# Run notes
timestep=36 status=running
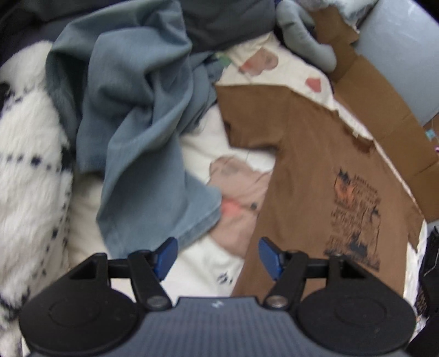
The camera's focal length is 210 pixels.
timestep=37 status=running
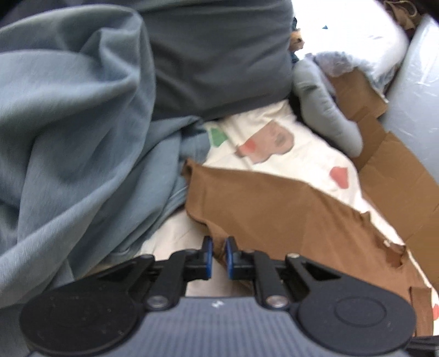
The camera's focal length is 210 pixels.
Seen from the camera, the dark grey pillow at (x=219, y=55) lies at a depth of 11.2 inches.
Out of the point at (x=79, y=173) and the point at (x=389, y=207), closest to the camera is the point at (x=79, y=173).
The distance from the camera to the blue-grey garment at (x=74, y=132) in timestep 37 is 4.6 inches.
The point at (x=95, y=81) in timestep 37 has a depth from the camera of 5.1 inches.
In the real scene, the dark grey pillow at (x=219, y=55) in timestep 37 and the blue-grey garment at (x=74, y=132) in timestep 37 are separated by 10.8 inches, point to point.
